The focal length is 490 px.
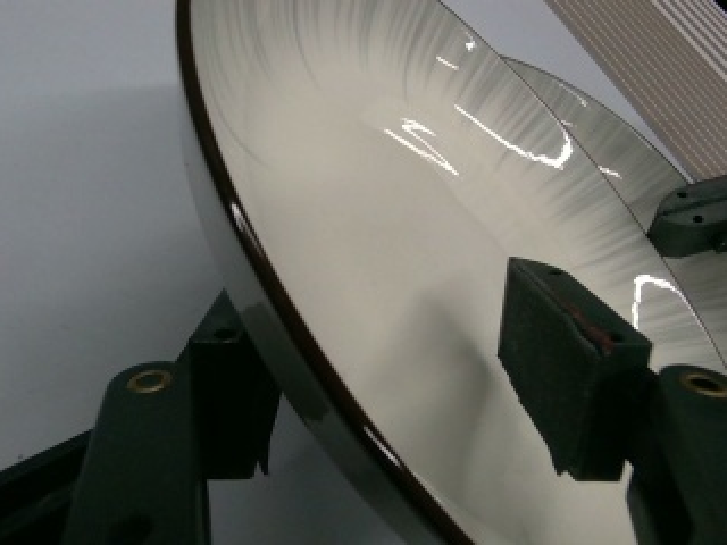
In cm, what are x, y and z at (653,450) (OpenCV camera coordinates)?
(3.9, 2.4, 6.8)

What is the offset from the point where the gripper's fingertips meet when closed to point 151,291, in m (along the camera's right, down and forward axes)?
(-0.068, -0.002, 0.028)

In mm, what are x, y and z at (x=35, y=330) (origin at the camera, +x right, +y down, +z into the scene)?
(-85, 15, 124)

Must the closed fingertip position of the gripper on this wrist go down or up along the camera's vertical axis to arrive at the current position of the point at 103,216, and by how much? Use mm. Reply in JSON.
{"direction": "up", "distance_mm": 24}

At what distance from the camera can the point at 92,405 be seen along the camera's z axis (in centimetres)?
12.0

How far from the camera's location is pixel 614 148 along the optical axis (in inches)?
8.66

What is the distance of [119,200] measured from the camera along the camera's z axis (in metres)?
0.151

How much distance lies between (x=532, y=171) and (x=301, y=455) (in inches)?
5.99

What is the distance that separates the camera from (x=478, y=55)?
0.648 ft

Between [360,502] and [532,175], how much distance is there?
15.0cm

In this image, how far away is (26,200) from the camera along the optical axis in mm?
140

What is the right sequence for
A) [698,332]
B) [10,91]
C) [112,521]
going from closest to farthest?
[112,521] → [10,91] → [698,332]

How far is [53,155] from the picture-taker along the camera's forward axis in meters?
0.149

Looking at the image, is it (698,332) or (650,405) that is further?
(698,332)

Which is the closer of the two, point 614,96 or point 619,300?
point 619,300

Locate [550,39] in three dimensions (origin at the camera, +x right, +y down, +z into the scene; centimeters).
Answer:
(12.1, -15.1, 32.1)

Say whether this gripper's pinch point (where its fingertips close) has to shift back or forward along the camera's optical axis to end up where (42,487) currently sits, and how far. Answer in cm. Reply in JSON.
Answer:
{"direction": "back", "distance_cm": 5.4}

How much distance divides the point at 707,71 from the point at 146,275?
1.490 feet

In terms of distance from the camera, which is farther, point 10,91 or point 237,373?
point 10,91

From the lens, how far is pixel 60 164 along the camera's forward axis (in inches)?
5.87

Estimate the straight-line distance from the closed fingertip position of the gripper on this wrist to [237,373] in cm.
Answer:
4.8

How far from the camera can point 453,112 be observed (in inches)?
7.87

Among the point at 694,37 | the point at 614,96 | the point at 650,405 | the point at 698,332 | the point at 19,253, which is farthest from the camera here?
the point at 694,37

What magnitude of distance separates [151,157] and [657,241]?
190 millimetres

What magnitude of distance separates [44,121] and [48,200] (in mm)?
31

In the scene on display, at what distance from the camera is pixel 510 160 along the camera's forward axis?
8.35 inches
